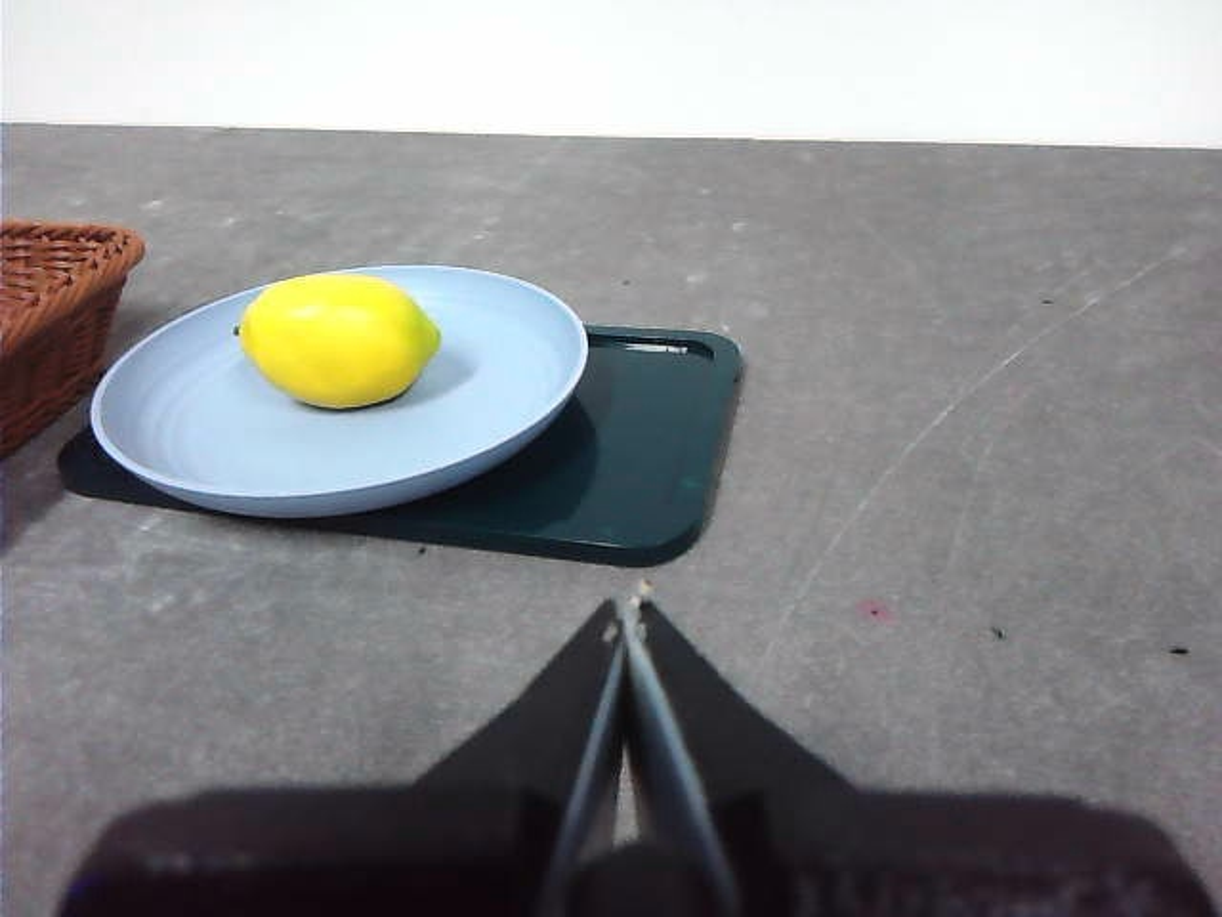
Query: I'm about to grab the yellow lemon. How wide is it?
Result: About 2.5 inches across.
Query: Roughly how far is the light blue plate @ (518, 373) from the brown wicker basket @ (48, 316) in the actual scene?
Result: Around 7.4 inches.
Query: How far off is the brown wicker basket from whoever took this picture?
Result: 13.6 inches or so.
